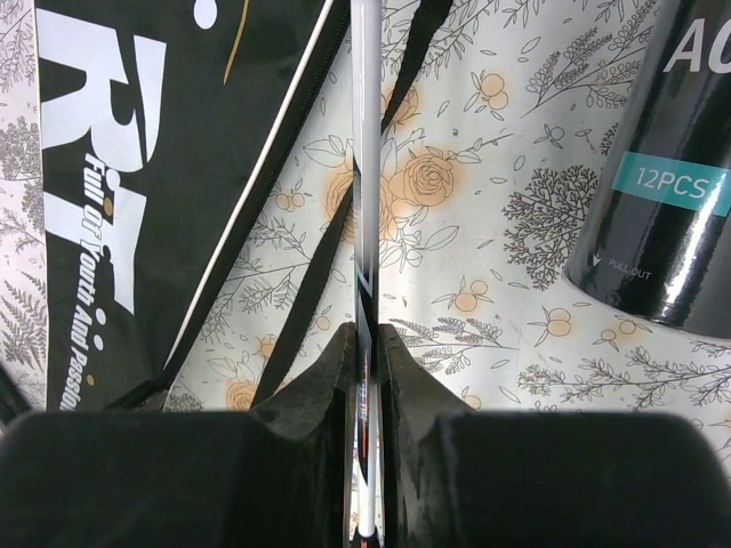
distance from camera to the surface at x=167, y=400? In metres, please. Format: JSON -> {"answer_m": 0.352}
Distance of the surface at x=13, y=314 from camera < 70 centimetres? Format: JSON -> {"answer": true}
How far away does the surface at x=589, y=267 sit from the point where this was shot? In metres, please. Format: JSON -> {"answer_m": 0.163}
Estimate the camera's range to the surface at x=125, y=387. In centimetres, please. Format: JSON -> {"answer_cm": 34.6}
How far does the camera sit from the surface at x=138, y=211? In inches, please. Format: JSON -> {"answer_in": 11.4}
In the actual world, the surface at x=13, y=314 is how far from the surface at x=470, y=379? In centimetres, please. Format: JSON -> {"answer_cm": 40.8}
